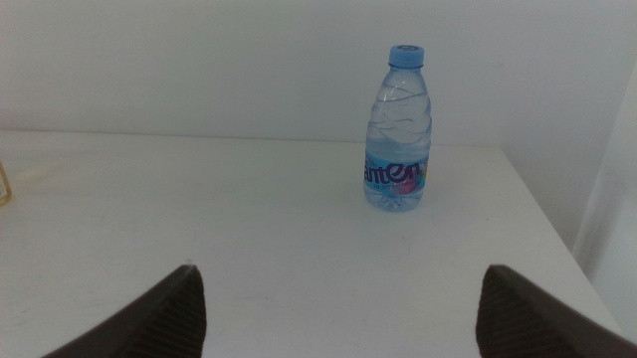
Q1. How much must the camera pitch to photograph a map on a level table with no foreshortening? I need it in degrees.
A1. 62

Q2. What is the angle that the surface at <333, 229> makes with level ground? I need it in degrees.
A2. 0

